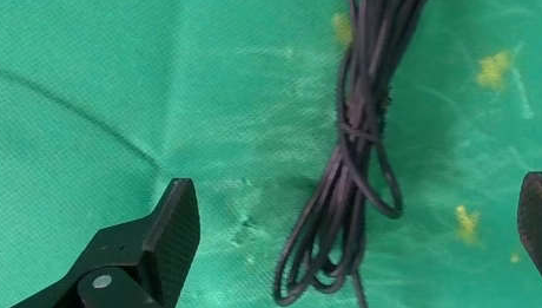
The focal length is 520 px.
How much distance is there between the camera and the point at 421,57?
18.0 cm

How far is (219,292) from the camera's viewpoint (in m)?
0.184

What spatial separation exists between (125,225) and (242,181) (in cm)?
6.0

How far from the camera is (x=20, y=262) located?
17.6 cm

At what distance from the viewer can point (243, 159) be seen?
178 millimetres

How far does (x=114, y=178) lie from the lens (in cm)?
17.5

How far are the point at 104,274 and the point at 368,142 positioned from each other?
0.096 metres

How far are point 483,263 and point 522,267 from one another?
18mm

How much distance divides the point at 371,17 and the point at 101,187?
10.3 cm

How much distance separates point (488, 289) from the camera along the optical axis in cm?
19.5

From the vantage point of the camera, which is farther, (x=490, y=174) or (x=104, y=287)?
(x=490, y=174)

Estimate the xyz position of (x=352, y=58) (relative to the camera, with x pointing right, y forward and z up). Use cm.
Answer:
(2.8, 17.0, 3.2)

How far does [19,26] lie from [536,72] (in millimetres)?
178

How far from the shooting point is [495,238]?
0.193m

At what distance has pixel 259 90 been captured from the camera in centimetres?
17.6

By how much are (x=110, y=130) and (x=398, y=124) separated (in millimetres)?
99

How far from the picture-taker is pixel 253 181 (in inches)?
7.08

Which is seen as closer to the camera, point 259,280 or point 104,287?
point 104,287

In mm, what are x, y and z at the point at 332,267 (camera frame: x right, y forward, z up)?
(22, 181, -40)

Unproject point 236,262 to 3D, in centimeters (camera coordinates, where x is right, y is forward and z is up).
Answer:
(-1.2, 18.3, -3.8)

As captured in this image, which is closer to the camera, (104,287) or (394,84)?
(104,287)
